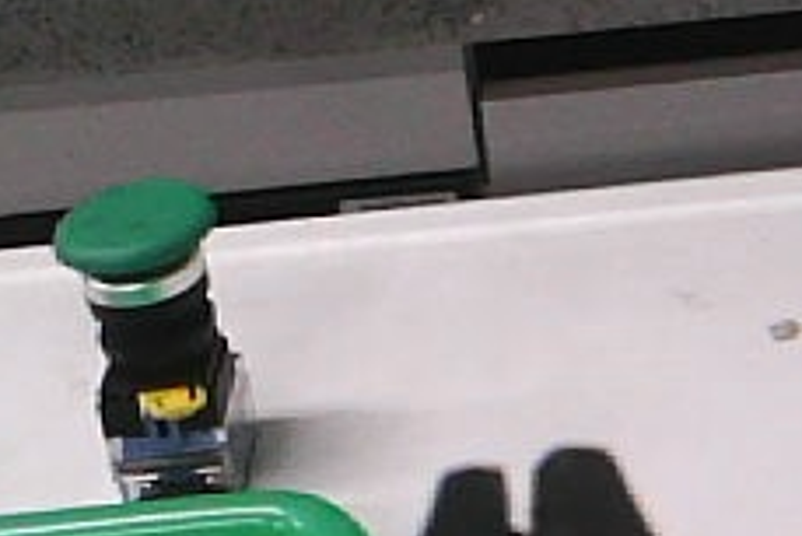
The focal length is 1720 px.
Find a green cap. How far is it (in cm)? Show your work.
Pixel: (138, 229)
Edges: (57, 229), (208, 229)
Span in pixels = 208 − 57 = 151 px
Real span ≈ 3.6 cm
Depth = focal length × real span / span in pixels = 1720 × 3.6 / 151 = 41.0 cm
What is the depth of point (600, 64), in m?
0.56
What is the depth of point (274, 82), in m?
0.55
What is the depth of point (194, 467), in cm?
41.7
